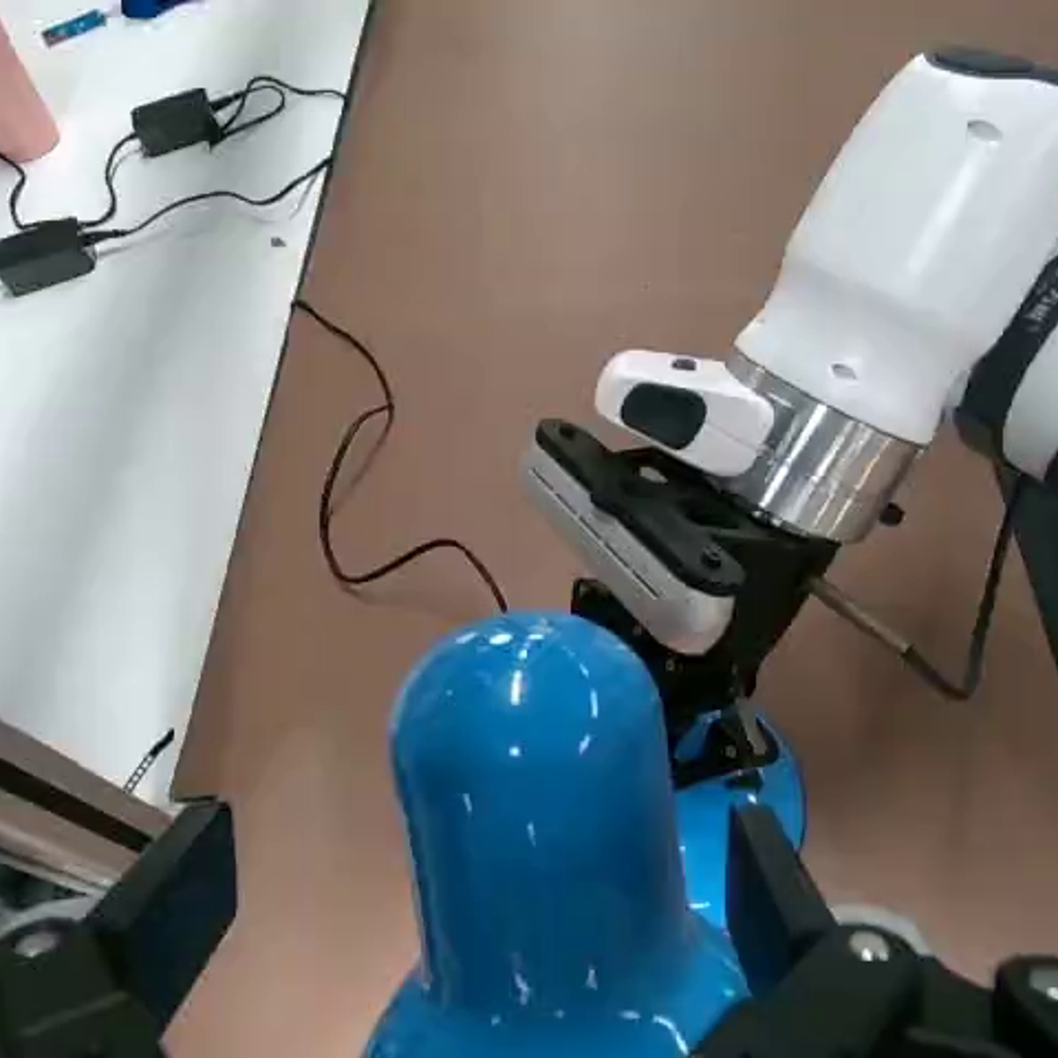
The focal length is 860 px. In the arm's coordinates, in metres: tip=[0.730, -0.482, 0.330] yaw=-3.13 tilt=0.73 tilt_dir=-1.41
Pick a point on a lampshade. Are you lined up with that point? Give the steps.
Lampshade: pixel (536, 838)
Going straight down, the gripper lands at: (485, 818)
Offset right in the picture: about 0.009 m
Offset up in the picture: about -0.004 m
Picture right, in the arm's axes = (cos(yaw), sin(yaw)) = (cos(-3.13), sin(-3.13)) = (-1.000, -0.012)
Picture up, in the arm's axes = (-sin(yaw), cos(yaw)) = (0.012, -1.000)
Move = offset right * picture right + offset up * picture up = 0.009 * (-1.000, -0.012) + (-0.004) * (0.012, -1.000) = (-0.009, 0.004) m
Target = tip + move = (0.730, -0.482) + (-0.009, 0.004) = (0.721, -0.478) m
Distance to move = sqrt((-0.009)^2 + 0.004^2) = 0.010 m
Lined up (within 0.02 m)? 0.010 < 0.02, so yes
